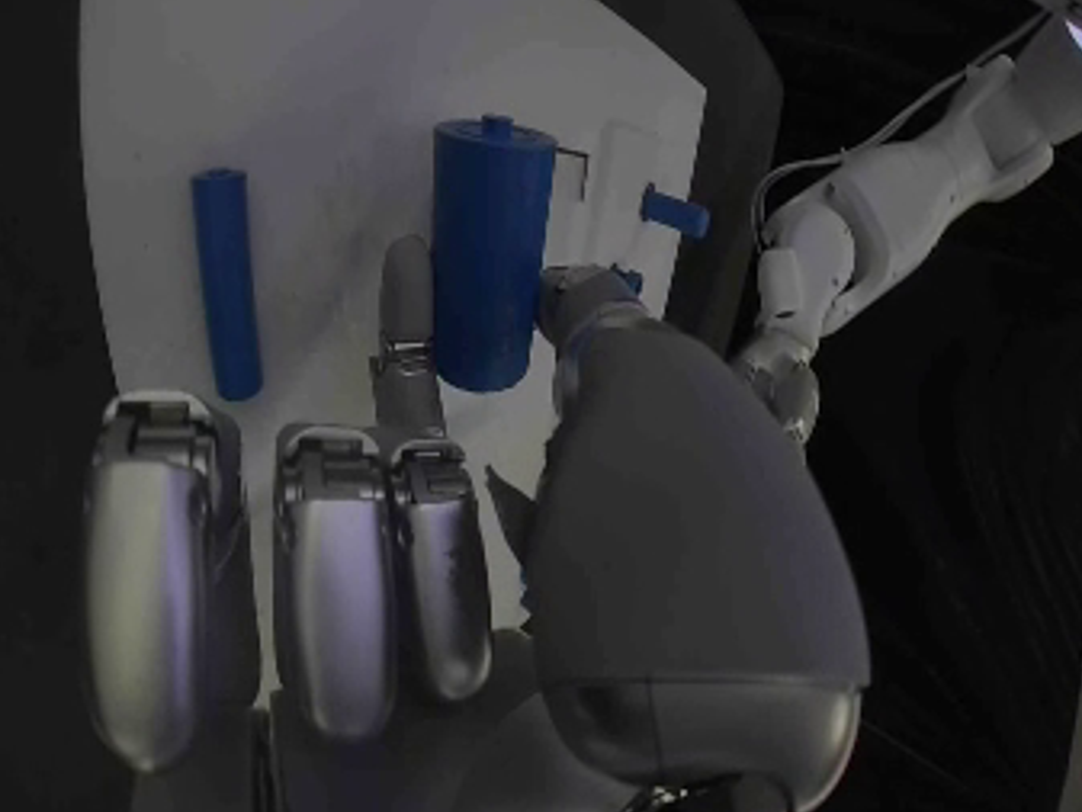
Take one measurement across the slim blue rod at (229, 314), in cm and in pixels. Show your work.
Physical size ~ 5.0 cm
Edges: (218, 171), (236, 399)
Size in pixels = sqrt((236 - 218)**2 + (399 - 171)**2) = 229 px
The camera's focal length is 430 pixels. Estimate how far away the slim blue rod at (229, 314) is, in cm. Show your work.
Depth = focal length * physical size / size in pixels = 430 * 5.0 / 229 = 9.4 cm
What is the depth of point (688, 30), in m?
0.267
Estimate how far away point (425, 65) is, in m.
0.135
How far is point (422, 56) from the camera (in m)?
0.133
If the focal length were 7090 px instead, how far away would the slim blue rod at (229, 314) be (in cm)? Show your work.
Depth = focal length * physical size / size in pixels = 7090 * 5.0 / 229 = 154.8 cm
